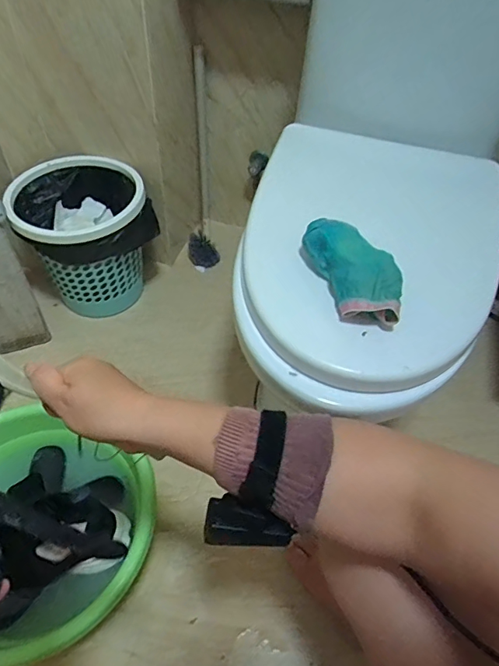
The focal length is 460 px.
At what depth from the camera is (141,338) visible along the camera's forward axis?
3.416ft

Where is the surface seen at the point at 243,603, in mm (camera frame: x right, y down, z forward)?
(-9, 423, 725)

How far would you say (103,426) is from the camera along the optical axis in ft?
1.184

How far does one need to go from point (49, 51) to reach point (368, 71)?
610mm

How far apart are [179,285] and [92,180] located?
0.308 meters

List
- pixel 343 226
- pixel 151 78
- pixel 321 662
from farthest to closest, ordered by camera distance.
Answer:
pixel 151 78 > pixel 321 662 > pixel 343 226

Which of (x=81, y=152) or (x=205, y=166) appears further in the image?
(x=205, y=166)

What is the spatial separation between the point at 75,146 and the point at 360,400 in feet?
2.715

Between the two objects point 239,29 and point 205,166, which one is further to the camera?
point 205,166

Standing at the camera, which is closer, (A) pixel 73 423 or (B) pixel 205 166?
(A) pixel 73 423

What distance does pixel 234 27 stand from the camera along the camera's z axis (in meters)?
0.919

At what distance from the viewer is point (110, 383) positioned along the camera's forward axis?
1.249 ft

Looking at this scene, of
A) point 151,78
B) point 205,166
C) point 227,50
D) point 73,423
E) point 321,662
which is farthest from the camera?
point 205,166

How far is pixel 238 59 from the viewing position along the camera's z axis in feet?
3.194

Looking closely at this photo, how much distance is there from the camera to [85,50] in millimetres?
840

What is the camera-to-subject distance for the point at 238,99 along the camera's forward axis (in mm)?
1029

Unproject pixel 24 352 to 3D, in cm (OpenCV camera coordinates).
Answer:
(-48.2, 4.1, 99.3)

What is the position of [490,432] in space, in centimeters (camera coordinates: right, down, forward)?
(47.3, 19.5, 91.2)

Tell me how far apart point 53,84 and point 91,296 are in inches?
16.45

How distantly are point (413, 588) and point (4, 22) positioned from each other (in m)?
1.046

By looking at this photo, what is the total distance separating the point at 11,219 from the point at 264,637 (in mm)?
831

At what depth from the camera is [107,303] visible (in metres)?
1.031

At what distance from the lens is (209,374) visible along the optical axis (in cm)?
100.3
